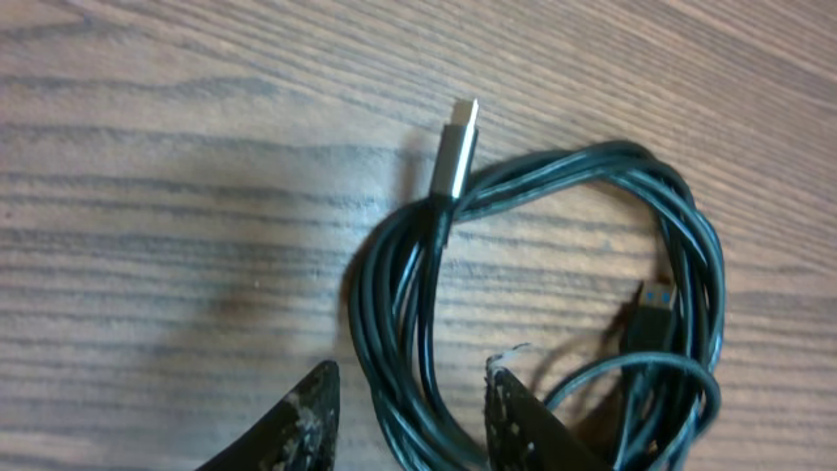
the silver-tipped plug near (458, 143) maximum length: 29 mm
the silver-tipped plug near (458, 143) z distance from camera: 123 mm
